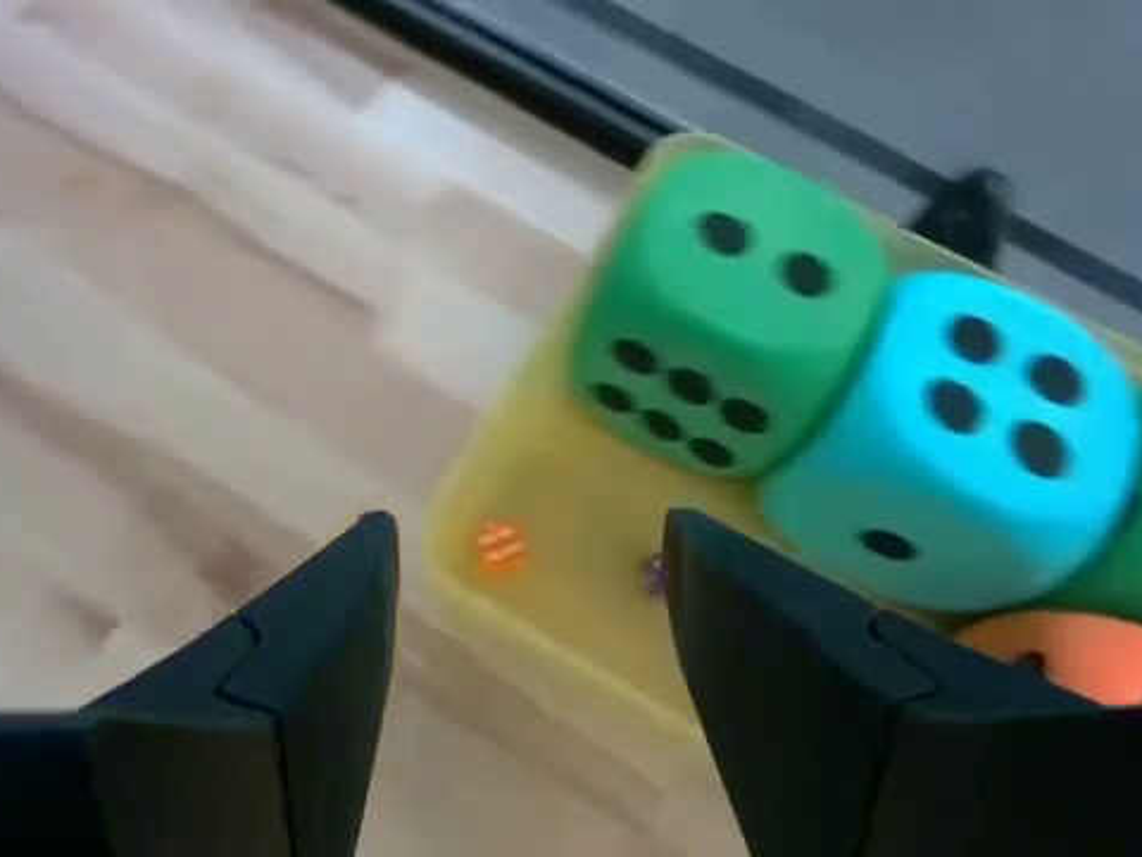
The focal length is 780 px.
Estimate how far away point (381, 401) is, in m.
0.294
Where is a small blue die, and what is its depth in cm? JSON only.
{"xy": [945, 498], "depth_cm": 21.4}
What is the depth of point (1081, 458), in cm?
21.4
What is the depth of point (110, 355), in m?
0.292
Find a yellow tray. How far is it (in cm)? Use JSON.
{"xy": [550, 477], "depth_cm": 28.6}
